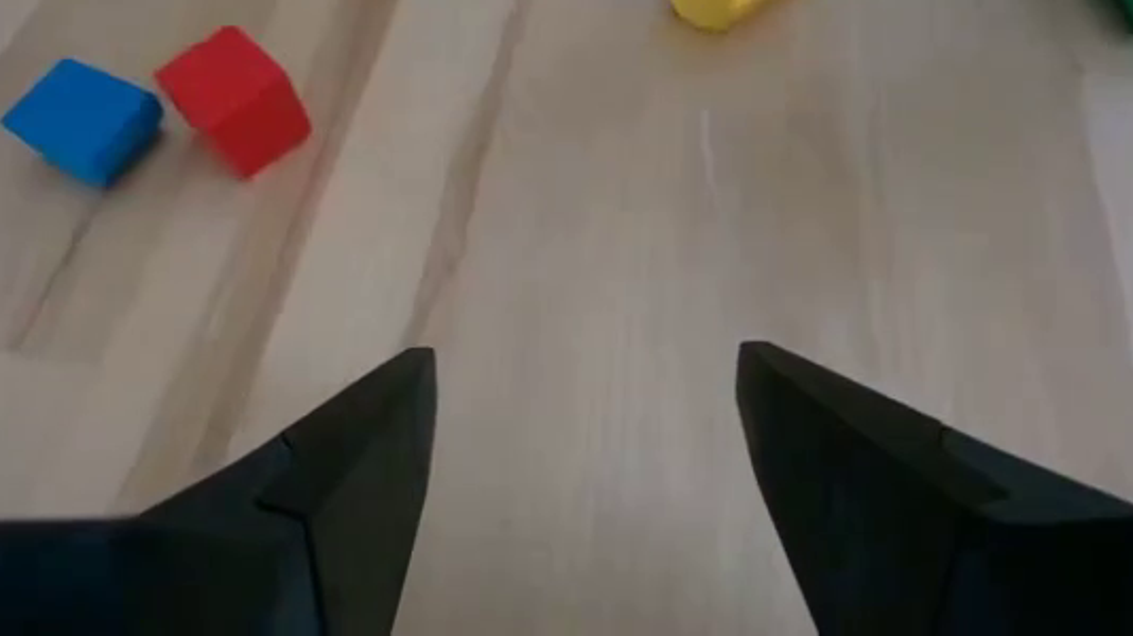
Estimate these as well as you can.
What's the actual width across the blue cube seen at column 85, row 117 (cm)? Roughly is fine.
Around 4 centimeters.
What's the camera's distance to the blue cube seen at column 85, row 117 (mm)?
Around 209 millimeters.
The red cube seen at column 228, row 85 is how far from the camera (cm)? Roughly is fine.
Around 20 centimeters.
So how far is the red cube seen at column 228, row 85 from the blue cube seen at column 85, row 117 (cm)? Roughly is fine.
Around 5 centimeters.
